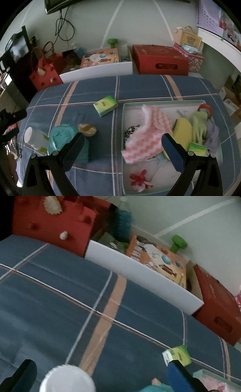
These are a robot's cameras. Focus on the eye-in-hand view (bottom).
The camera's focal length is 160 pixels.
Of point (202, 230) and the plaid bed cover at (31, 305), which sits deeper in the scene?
point (202, 230)
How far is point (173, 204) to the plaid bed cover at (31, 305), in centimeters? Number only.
64.8
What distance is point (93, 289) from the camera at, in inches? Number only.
13.4
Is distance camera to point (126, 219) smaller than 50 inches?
Yes
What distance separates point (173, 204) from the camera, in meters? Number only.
0.561
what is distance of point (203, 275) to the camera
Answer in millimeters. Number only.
628
